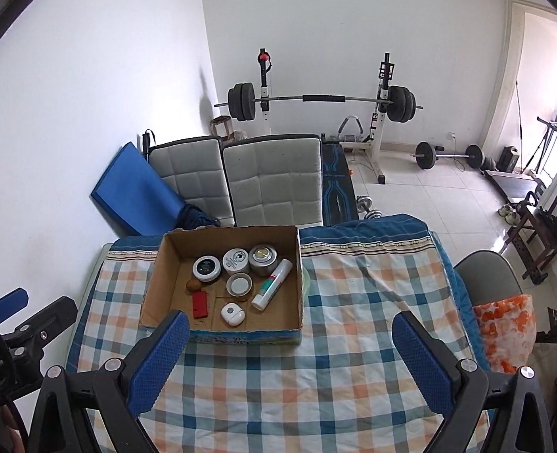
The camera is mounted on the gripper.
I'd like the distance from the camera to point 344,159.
Approx. 189.6 centimeters
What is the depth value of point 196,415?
Approx. 37.2 centimeters
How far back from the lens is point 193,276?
Approx. 60.7 centimeters
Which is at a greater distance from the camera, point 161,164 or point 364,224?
Point 161,164
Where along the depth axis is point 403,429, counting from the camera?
Approx. 31.0 centimeters
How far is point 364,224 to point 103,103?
Approx. 104.6 centimeters
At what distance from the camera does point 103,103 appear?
Approx. 67.9 centimeters
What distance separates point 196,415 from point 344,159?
Approx. 192.3 centimeters
